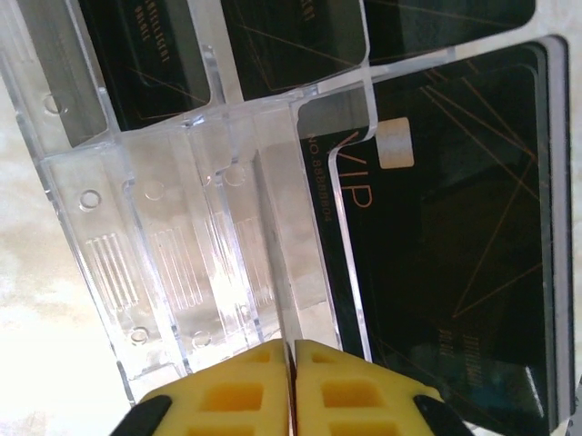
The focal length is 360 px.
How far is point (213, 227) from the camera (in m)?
0.160
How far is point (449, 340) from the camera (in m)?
0.089
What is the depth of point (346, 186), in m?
0.092
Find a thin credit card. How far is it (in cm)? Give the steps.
Location: (446, 204)
Endpoints: (353, 257), (551, 237)
Size in pixels = √((551 - 353)² + (257 - 237)²) = 199 px
True size ≈ 4.4 cm
Depth = focal length × true size / size in pixels = 360 × 4.4 / 199 = 8.0 cm
